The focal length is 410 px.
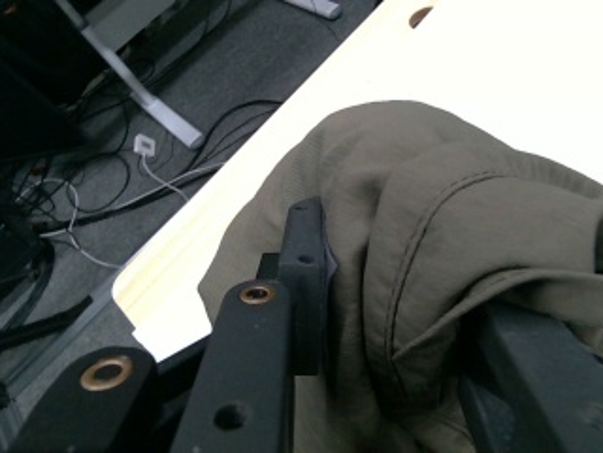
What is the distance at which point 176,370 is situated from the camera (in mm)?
72

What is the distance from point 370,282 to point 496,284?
0.96 inches

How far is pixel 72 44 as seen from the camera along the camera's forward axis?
1.66 meters

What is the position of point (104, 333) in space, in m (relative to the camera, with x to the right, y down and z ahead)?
(-0.592, 0.322, 1.274)

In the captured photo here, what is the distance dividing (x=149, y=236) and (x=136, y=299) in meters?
0.94

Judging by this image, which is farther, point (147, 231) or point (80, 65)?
point (80, 65)

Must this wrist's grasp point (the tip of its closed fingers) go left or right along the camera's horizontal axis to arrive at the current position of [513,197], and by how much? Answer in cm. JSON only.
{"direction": "right", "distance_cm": 2.3}

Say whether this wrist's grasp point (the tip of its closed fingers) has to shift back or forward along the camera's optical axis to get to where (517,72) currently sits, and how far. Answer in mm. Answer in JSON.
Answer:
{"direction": "forward", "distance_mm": 327}

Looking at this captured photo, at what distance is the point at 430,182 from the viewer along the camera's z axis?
80 mm

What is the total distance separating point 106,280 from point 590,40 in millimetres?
1381

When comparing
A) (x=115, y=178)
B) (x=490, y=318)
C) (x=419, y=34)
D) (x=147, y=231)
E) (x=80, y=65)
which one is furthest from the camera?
(x=80, y=65)

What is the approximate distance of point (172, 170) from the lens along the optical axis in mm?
1491

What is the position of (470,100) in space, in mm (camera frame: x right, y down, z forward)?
(188, -140, 443)

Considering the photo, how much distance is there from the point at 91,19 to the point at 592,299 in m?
1.65

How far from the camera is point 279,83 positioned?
1.52m

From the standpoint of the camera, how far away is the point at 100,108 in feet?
5.93

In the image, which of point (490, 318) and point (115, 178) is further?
point (115, 178)

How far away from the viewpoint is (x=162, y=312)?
460 mm

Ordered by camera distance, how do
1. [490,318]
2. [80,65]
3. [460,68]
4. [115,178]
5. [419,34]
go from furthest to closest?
1. [80,65]
2. [115,178]
3. [419,34]
4. [460,68]
5. [490,318]

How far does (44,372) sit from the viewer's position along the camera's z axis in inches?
50.41

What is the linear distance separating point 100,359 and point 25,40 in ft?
6.19

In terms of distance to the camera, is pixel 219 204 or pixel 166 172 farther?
pixel 166 172

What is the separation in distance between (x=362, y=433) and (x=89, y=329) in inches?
55.41

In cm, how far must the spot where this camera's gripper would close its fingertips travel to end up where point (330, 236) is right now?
2.2

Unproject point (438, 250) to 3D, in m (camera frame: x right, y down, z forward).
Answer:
(0.026, 0.004, 0.075)

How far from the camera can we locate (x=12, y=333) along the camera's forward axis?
1.23 m

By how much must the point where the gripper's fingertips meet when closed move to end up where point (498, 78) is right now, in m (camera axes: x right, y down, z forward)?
(0.205, -0.174, 0.332)
